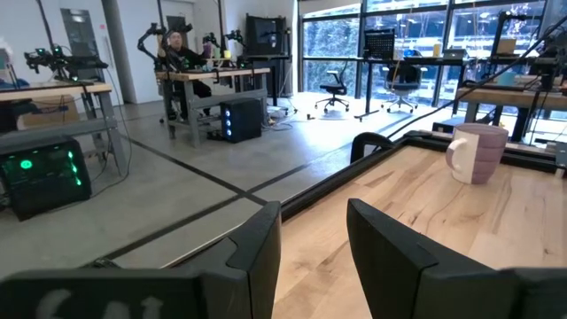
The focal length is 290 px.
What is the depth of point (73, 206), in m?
2.153
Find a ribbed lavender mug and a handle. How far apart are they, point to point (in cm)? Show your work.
Ribbed lavender mug: pixel (475, 151), depth ~ 51.4 cm
Handle: pixel (457, 143), depth ~ 52.6 cm
Offset in the image plane ~ 3.0 cm
Depth offset = 52.6 - 51.4 = 1.2 cm
Straight-line distance = sqrt(offset in the image plane**2 + depth offset**2) = sqrt(3.0**2 + 1.2**2) = 3.2 cm
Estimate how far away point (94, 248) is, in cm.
168.4
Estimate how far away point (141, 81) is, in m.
5.033
